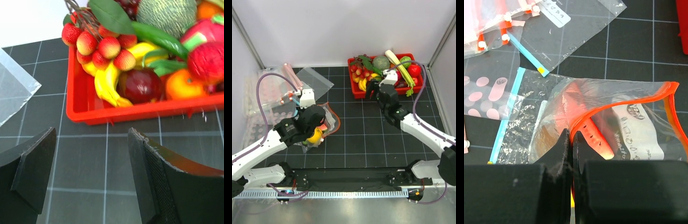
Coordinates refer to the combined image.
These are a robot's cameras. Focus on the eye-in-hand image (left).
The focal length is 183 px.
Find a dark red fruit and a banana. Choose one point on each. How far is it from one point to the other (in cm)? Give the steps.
Dark red fruit: at (141, 86), depth ≈ 32.0 cm
Banana: at (105, 89), depth ≈ 35.7 cm
Gap across the image ≈ 6.0 cm
Depth gap = 35.7 − 32.0 = 3.7 cm
Total distance = √(gap across the image² + depth gap²) = √(6.0² + 3.7²) = 7.0 cm
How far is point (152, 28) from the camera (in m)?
0.331
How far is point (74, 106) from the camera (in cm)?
33.8
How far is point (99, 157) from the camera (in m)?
0.362
